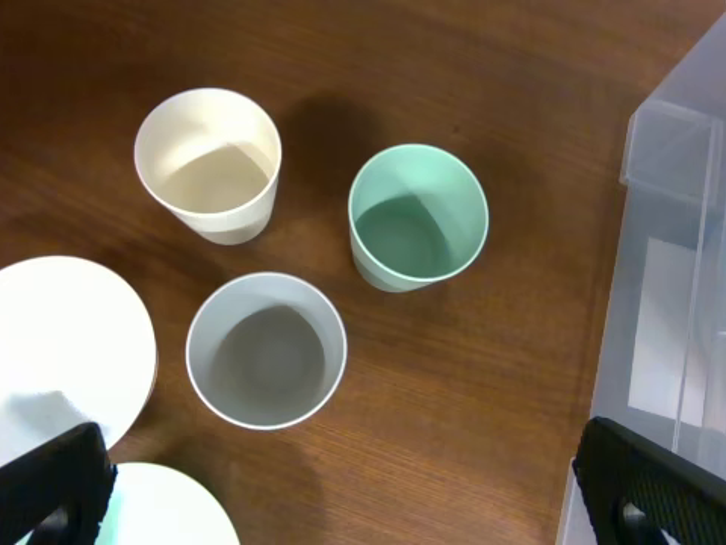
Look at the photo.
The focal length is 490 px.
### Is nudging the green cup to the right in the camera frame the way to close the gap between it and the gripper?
no

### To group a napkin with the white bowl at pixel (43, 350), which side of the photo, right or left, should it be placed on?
left

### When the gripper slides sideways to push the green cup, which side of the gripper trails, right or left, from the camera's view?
left

